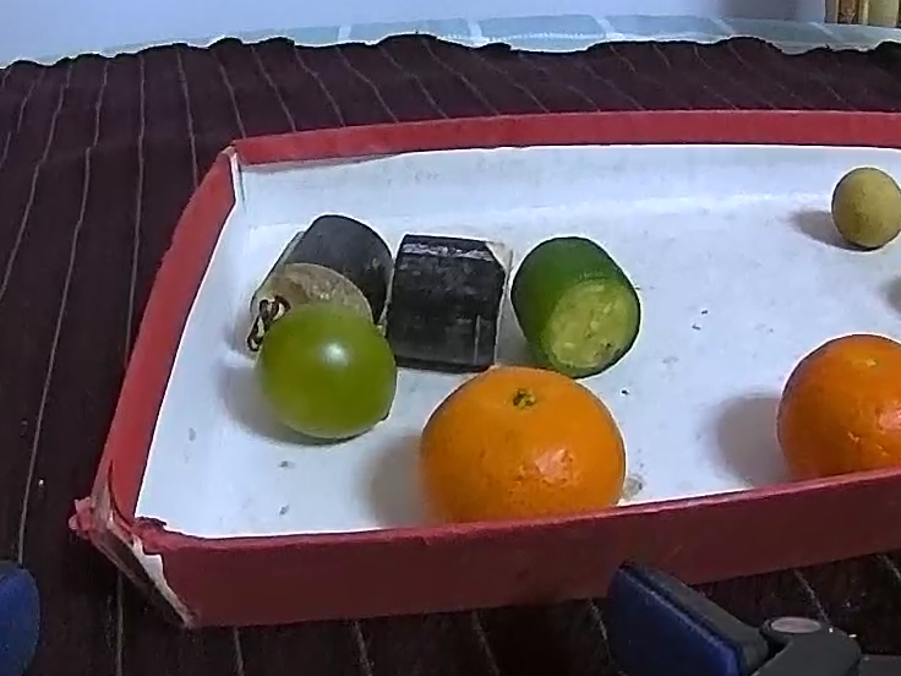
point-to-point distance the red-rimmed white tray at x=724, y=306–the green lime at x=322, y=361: 135mm.
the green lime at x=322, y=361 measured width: 33mm.
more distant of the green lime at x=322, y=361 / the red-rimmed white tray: The red-rimmed white tray.
